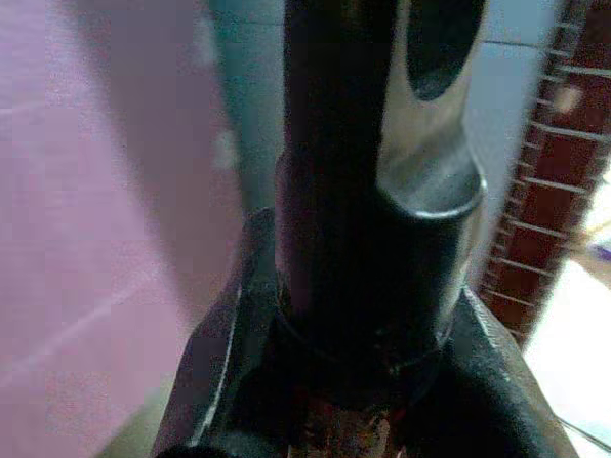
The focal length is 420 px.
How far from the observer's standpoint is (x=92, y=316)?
0.368m

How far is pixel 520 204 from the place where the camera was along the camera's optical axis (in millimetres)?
386

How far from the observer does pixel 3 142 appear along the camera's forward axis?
0.874 ft

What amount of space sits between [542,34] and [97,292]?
0.422 meters

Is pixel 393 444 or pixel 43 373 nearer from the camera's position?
pixel 393 444

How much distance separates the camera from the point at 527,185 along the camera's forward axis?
37.4 cm

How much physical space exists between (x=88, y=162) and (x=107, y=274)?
102 millimetres

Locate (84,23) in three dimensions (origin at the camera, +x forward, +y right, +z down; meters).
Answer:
(0.292, -0.155, -0.145)

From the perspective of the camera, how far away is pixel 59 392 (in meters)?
0.357

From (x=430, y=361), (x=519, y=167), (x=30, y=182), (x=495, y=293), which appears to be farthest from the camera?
(x=495, y=293)

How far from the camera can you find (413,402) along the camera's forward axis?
6.1cm

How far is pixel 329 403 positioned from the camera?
0.201 ft

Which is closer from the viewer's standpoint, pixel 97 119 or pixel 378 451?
pixel 378 451

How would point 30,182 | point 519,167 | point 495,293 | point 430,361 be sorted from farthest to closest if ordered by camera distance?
point 495,293
point 519,167
point 30,182
point 430,361

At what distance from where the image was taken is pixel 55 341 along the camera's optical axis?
34.0cm

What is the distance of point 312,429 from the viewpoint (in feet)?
0.215

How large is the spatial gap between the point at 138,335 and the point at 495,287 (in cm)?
37.8

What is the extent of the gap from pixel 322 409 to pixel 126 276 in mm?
368

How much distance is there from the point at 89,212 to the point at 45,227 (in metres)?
0.037

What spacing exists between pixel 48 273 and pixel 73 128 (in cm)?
11.0

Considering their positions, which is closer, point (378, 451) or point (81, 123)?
point (378, 451)

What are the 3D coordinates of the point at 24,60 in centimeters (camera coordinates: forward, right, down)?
(26.4, -17.8, -10.7)

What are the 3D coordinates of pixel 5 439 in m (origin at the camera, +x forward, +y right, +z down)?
(0.325, -0.229, 0.161)
